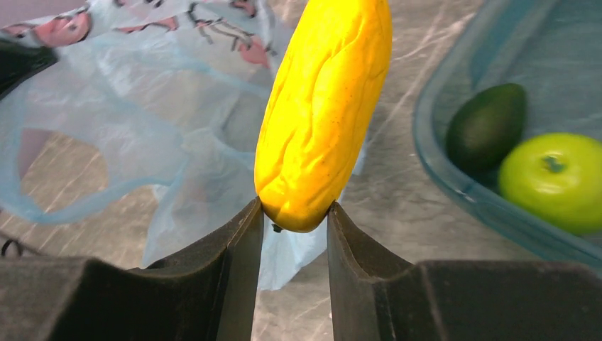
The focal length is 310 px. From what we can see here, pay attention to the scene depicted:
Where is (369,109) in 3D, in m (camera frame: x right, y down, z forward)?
(0.027, -0.026, 0.133)

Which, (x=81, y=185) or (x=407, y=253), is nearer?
(x=407, y=253)

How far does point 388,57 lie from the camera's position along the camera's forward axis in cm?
13.1

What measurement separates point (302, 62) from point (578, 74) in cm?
32.8

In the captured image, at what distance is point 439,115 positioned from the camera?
25.9 centimetres

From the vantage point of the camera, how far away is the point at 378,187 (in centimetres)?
33.1

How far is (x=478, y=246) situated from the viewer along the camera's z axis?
27.5 centimetres

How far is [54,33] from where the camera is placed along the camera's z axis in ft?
0.717

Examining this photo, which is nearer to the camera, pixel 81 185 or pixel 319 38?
pixel 319 38

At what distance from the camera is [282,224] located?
13.9 centimetres

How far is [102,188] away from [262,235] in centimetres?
48.1

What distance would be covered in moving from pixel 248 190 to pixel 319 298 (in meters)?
0.150

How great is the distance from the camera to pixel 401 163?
13.10 inches

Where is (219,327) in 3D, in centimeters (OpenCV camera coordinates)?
(-2.1, 3.8, 7.3)

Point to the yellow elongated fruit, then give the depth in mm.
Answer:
[323,107], 124 mm

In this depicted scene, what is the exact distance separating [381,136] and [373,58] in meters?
0.238

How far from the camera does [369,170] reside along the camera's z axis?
1.127 ft

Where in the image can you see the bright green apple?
(556, 182)

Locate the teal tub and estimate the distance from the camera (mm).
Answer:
(455, 186), 225 mm

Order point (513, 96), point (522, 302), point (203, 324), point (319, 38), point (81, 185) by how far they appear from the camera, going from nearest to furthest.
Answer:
point (522, 302), point (203, 324), point (319, 38), point (513, 96), point (81, 185)

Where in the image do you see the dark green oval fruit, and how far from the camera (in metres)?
(487,126), 0.259 metres
